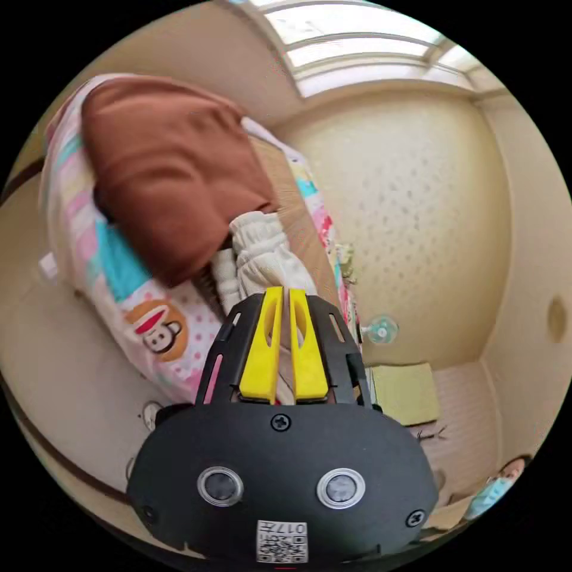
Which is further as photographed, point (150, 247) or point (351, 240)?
point (351, 240)

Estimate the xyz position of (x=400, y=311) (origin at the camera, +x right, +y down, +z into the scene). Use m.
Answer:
(1.537, 0.258, 1.992)

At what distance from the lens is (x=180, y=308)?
219 mm

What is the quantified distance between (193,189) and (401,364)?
3.39m

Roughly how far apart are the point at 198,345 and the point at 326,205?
182.4 centimetres

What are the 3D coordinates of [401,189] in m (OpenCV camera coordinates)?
(1.158, -1.050, 1.296)

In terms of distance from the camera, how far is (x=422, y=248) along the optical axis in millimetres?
1515

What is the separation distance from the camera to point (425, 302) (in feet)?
5.92

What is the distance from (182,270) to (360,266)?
1.99 m

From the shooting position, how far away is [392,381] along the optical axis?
2179 mm

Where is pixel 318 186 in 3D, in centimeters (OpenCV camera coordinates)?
(32.3, -111.0, 156.2)

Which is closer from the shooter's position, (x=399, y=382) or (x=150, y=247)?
(x=150, y=247)

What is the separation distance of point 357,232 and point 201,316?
1.85 meters

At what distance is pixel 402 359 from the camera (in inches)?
92.87

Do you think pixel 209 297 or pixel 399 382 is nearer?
pixel 209 297

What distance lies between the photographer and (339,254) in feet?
5.34

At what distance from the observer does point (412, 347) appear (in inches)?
85.97

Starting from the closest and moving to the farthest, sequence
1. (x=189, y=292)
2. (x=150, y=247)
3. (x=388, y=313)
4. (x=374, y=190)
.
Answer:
(x=150, y=247), (x=189, y=292), (x=374, y=190), (x=388, y=313)

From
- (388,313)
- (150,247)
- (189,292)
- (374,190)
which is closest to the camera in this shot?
(150,247)

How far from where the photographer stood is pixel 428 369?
80.51 inches

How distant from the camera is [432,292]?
1702 mm

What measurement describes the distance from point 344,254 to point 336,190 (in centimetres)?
69.2

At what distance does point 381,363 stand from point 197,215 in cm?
324.0
